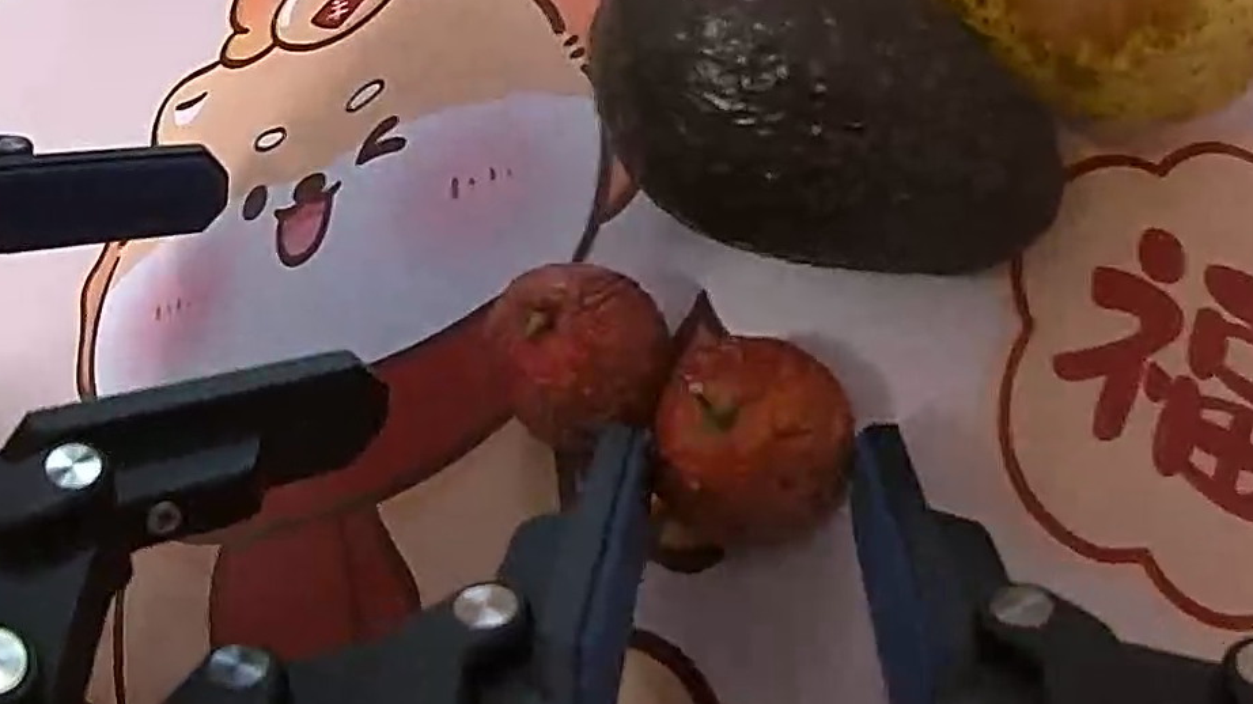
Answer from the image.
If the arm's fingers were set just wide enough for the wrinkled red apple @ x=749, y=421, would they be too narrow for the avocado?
yes

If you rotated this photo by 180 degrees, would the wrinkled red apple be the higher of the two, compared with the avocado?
yes

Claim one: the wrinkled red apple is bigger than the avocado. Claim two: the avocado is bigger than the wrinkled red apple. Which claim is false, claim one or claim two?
claim one

